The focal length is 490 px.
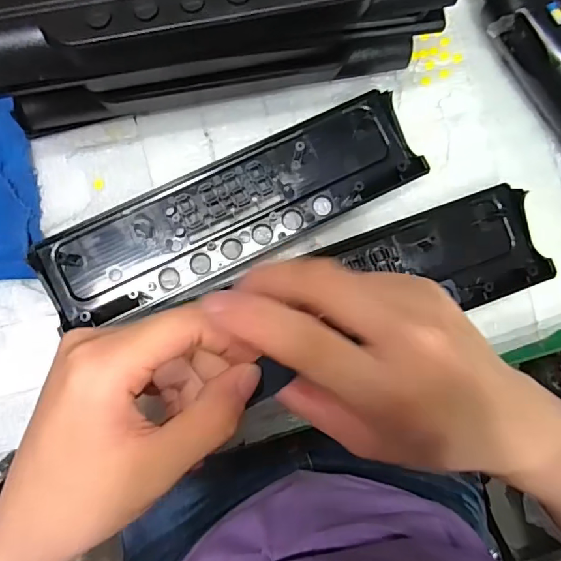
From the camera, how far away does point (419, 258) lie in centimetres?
32.7

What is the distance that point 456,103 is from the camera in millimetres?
336

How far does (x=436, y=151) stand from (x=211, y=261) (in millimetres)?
170

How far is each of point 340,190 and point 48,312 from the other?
7.86 inches

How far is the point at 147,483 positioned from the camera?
18.2 cm

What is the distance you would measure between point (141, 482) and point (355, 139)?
0.810ft

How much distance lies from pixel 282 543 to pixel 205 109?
32.3 cm

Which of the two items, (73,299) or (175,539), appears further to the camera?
(175,539)

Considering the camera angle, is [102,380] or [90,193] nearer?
[102,380]

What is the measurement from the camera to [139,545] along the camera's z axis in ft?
1.590

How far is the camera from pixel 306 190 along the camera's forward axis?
32.4cm

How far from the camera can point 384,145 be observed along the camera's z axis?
1.085ft

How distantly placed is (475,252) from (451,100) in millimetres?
105

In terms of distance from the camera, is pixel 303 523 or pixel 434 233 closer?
pixel 434 233

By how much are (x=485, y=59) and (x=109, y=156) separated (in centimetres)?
26.2

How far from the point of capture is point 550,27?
311 mm

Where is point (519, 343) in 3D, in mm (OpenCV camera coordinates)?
(162, 43, 333)

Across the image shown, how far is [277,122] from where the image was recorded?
1.081ft

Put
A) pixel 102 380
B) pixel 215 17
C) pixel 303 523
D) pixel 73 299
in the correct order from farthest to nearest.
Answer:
1. pixel 303 523
2. pixel 73 299
3. pixel 215 17
4. pixel 102 380

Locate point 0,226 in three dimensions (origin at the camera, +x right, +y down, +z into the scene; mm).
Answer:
(-172, -33, 302)

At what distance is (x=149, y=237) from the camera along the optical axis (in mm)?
314

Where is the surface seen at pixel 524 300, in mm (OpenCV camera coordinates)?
(165, 13, 331)

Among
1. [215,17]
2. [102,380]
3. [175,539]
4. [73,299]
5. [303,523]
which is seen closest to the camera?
[102,380]
